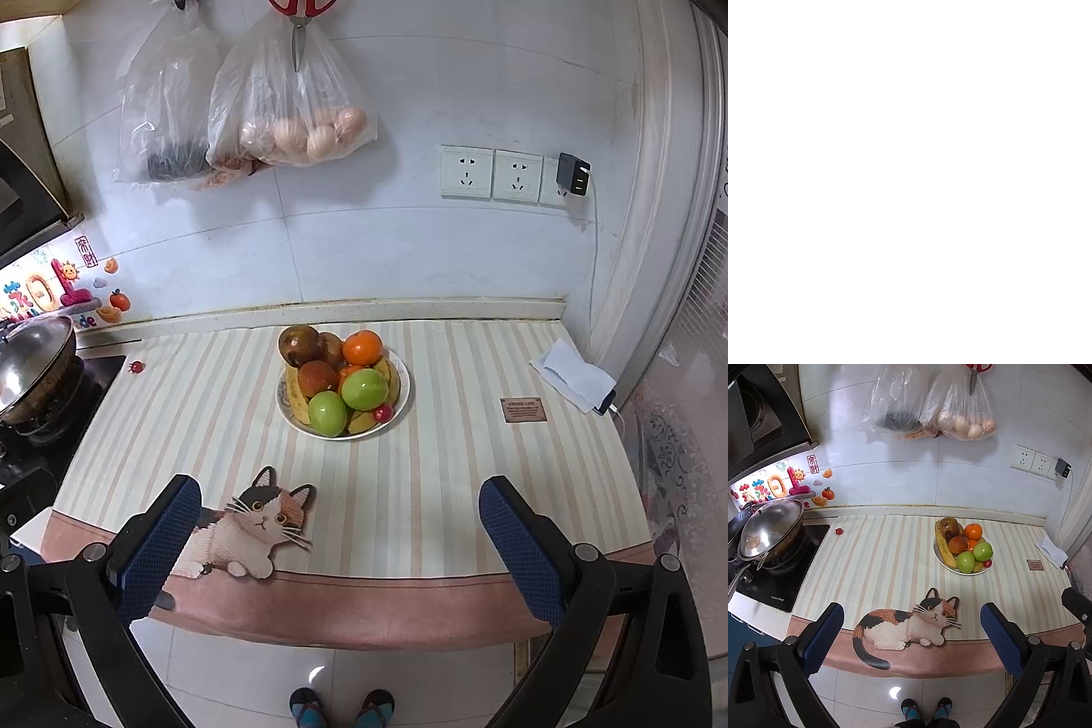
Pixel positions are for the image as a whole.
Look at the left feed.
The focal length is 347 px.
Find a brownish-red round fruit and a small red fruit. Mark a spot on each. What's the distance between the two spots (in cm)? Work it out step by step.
Brownish-red round fruit: at (317, 378), depth ~ 48.0 cm
Small red fruit: at (383, 413), depth ~ 46.8 cm
Gap across the image ~ 10.1 cm
Depth gap = 48.0 - 46.8 = 1.2 cm
Total distance = sqrt(gap across the image**2 + depth gap**2) = sqrt(10.1**2 + 1.2**2) = 10.2 cm
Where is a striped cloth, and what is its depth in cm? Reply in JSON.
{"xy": [454, 476], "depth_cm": 44.0}
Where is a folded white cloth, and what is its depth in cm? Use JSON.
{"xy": [570, 375], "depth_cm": 49.9}
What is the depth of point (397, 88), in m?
0.364
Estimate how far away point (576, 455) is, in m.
0.422
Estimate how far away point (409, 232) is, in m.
0.553
